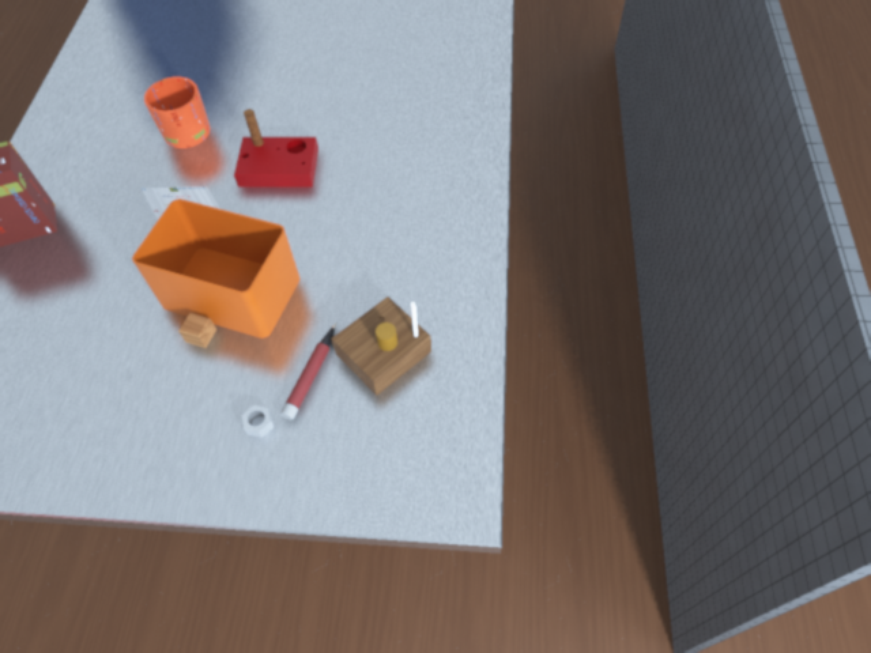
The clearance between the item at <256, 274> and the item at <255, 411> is 4 inches.
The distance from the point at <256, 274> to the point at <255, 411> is 9 inches.
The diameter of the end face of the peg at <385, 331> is 1 inch.
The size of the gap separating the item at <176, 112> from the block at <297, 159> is 3 inches.
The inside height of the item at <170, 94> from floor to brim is 3 inches.
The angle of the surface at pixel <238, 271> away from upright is 90°.
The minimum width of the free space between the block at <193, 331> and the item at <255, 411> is 5 inches.
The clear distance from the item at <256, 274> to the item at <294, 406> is 3 inches.
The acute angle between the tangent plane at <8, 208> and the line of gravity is 0°.
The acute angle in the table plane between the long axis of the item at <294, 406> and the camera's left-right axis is 69°.
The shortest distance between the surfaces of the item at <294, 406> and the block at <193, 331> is 5 inches.
